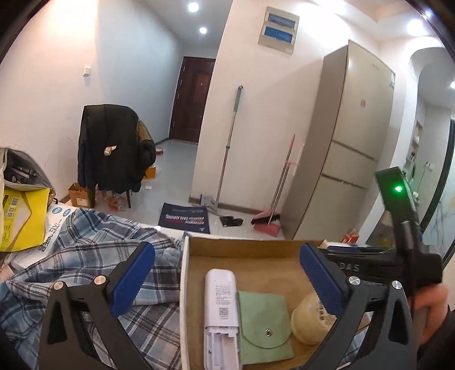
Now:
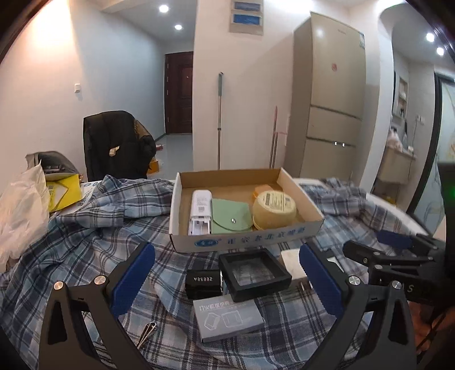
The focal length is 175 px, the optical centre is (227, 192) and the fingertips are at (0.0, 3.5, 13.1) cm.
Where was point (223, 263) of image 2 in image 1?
out of view
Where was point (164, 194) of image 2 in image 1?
[162, 268]
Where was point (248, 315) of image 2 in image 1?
out of view
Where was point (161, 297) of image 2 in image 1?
out of view
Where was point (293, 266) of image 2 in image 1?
out of view
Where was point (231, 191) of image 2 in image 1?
[259, 270]
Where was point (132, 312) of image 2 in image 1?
out of view
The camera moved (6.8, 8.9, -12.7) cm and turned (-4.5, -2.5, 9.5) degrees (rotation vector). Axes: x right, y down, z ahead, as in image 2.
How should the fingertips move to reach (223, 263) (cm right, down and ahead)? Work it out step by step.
Same point in image 1: out of view, so can't triangulate
Depth: about 19.8 cm
Right of the camera: about -0.5 cm
Down from the camera: about 8.6 cm
From the fingertips = (right, down, depth) - fingertips = (-0.5, 8.6, 19.8) - (0.0, 3.5, 13.1) = (-0.5, 5.1, 6.7) cm
Between the fingers? no
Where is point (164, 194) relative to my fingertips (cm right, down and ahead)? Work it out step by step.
Same point in image 1: (162, 268)
Lens distortion: too large to triangulate
Depth: about 33.7 cm
Right of the camera: about -12.7 cm
Down from the camera: about 0.4 cm
From the fingertips = (right, down, depth) - fingertips = (-12.7, 0.4, 33.7) - (0.0, 3.5, 13.1) = (-12.7, -3.1, 20.6) cm
Between the fingers? no
